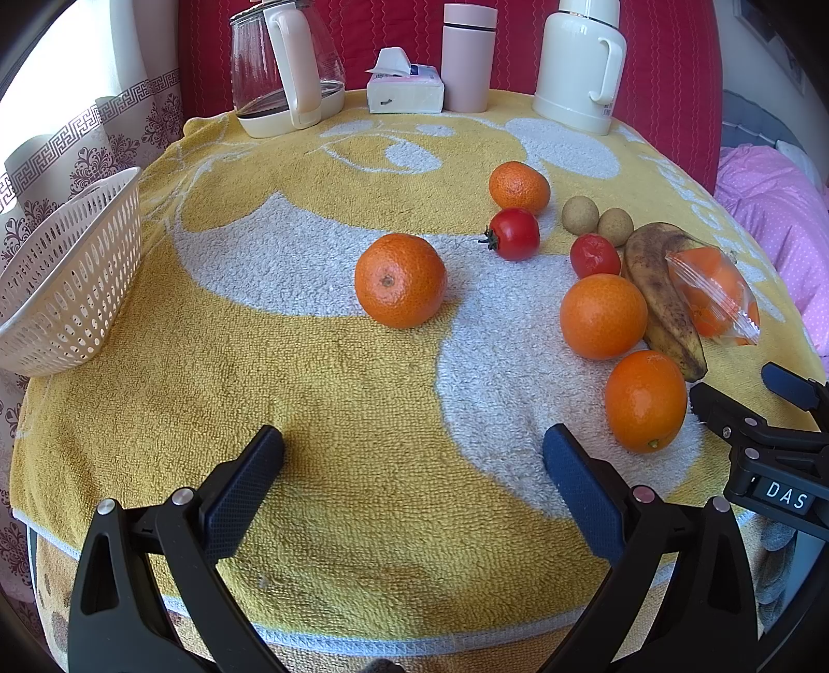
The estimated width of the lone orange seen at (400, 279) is 0.04 metres.
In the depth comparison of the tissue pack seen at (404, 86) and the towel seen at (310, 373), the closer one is the towel.
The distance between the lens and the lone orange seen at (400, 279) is 0.12 metres.
